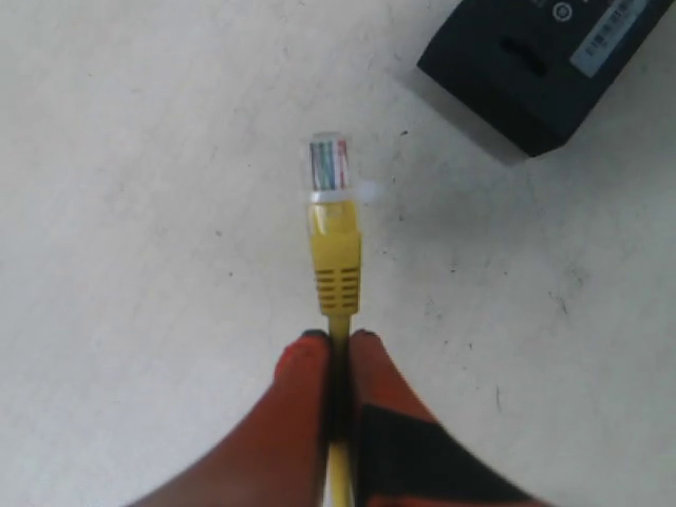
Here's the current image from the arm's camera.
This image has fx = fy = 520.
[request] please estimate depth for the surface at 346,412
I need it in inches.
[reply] About 4.1 in from the camera.
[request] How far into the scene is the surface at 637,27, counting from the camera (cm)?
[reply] 15.0 cm.
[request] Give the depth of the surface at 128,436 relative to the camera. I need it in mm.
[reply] Depth: 168 mm.
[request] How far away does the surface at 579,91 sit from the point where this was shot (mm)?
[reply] I'd estimate 149 mm.
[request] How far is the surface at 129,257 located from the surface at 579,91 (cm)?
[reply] Just about 14.7 cm.
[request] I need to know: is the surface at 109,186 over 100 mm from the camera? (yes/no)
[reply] yes
